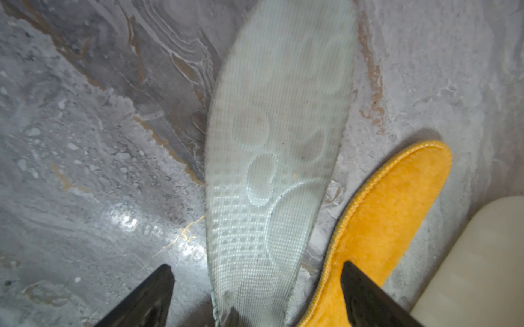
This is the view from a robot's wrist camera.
### What's the planar correction from the current tool axis to the pale insole near column 272, row 158 in inches?
0.4 in to the right / 1.5 in up

